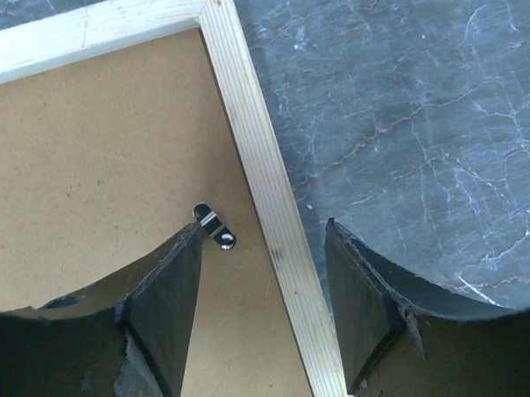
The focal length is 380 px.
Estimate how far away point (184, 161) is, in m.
0.161
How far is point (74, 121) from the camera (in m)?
0.157
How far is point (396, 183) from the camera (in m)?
0.170
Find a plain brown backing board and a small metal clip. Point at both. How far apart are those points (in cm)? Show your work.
Plain brown backing board: pixel (60, 165), depth: about 15.4 cm
Small metal clip: pixel (218, 230), depth: about 16.1 cm
Difference across the image: about 7.0 cm
Depth difference = 16.1 - 15.4 = 0.7 cm
Total distance = sqrt(difference across the image^2 + depth difference^2) = sqrt(7.0^2 + 0.7^2) = 7.0 cm
